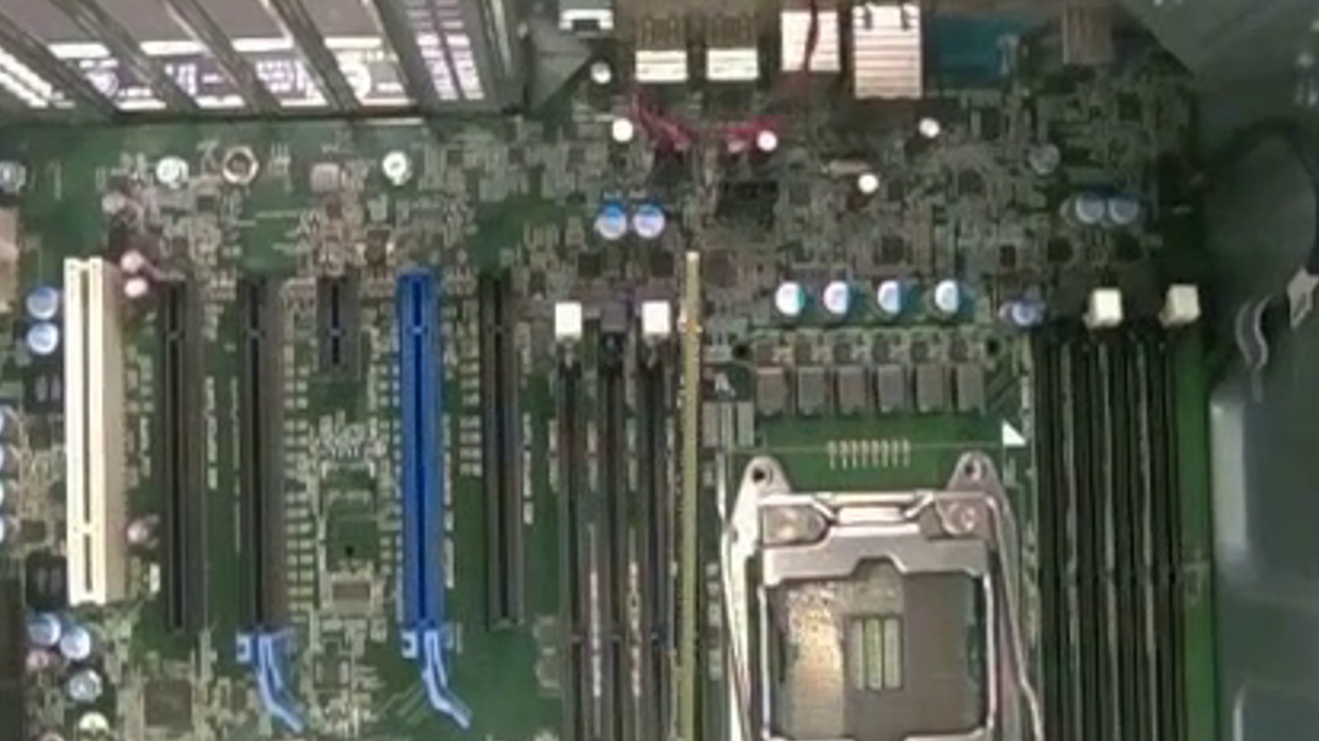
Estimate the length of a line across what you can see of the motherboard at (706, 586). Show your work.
Actual size ≈ 30.4 cm
Edge pixels: (29, 630), (1205, 555)
Size in pixels = √((1205 − 29)² + (630 − 555)²) = 1178 px
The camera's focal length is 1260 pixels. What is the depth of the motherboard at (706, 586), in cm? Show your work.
Distance from the camera = focal length × actual size / size in pixels = 1260 × 30.4 / 1178 = 32.5 cm
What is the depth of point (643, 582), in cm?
32.5
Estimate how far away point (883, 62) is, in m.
0.303
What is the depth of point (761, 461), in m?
0.328
